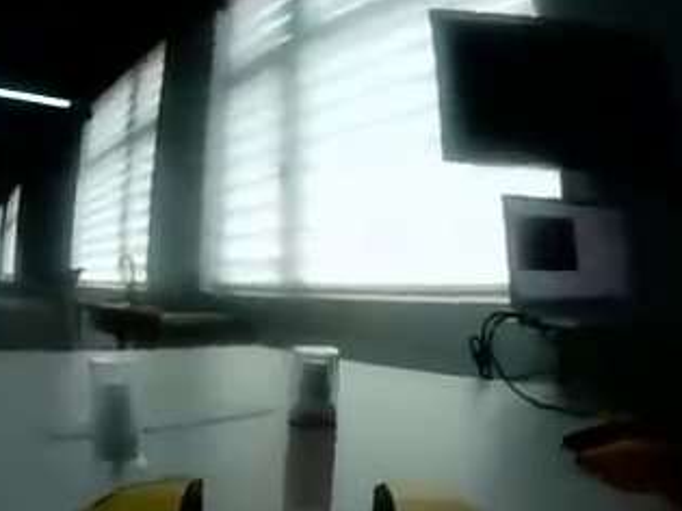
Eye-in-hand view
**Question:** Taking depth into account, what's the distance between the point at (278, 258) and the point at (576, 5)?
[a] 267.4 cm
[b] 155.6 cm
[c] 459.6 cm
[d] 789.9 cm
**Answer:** b

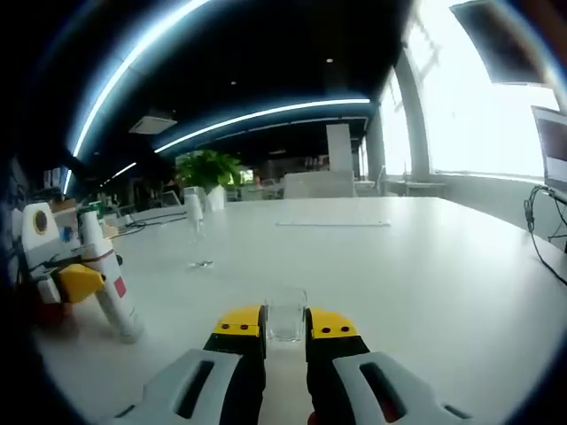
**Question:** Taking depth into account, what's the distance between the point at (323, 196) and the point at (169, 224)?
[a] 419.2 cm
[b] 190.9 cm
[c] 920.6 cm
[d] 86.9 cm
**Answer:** d

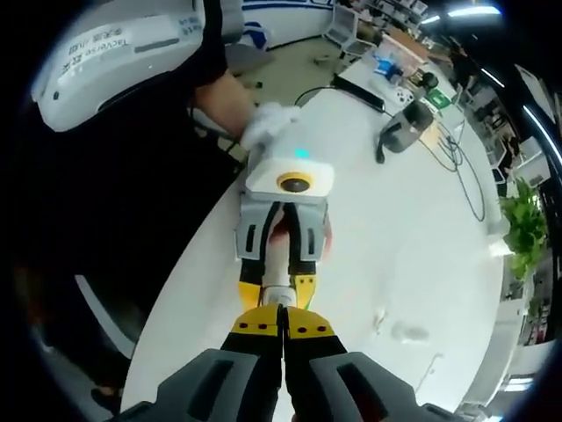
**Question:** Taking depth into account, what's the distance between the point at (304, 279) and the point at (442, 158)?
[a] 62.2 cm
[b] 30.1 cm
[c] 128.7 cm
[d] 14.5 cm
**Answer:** a

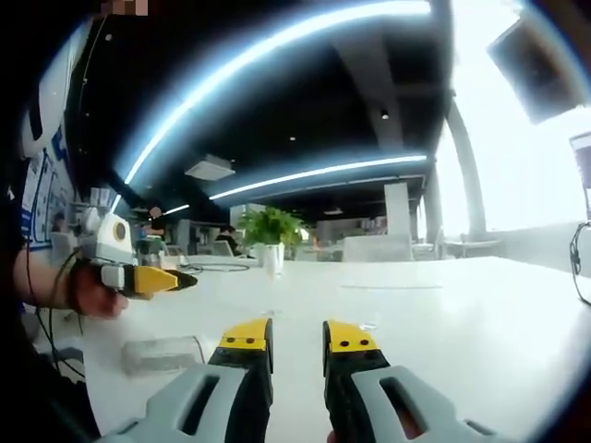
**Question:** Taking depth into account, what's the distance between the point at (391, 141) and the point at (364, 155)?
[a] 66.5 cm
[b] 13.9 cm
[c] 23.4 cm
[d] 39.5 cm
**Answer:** a

